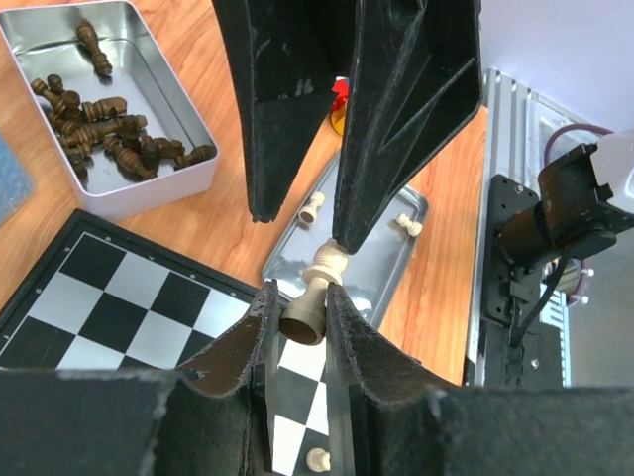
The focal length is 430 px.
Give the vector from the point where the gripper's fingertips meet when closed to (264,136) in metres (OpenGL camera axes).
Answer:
(-0.015, 0.057, -0.011)

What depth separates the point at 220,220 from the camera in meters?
0.39

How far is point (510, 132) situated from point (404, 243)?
287mm

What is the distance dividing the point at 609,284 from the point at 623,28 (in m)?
0.34

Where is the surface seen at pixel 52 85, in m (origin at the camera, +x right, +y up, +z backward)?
(-0.227, 0.130, -0.359)

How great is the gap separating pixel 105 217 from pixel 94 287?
0.06m

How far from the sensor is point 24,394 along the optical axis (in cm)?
3.3

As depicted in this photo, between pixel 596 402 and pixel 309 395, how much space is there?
1.056 feet

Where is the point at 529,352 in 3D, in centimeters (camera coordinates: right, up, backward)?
(22.4, -12.1, -45.4)

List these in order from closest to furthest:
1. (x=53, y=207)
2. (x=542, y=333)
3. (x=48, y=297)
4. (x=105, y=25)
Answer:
(x=48, y=297) → (x=53, y=207) → (x=105, y=25) → (x=542, y=333)

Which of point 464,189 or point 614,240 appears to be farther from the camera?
point 464,189

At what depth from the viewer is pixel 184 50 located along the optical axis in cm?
46.2

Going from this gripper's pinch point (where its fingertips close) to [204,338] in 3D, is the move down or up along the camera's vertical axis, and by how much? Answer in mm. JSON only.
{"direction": "down", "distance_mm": 58}

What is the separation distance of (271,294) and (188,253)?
0.26 m

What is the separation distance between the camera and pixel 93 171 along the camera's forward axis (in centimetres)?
37.0

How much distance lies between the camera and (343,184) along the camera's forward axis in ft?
0.47

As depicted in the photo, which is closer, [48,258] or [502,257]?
[48,258]

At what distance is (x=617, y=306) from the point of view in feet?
1.76

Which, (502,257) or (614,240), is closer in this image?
(614,240)

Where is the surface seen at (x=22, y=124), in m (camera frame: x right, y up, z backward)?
(-0.255, 0.098, -0.364)

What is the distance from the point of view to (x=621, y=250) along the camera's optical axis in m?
0.59

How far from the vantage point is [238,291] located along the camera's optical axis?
0.35 m

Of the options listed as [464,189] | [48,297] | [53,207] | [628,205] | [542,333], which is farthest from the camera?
[464,189]

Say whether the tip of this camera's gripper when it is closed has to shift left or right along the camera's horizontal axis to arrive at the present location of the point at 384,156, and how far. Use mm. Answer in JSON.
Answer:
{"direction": "right", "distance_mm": 28}

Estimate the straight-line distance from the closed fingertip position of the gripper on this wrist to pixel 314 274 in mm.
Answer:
7

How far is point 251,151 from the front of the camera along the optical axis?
0.16m

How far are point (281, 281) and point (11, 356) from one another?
207 millimetres
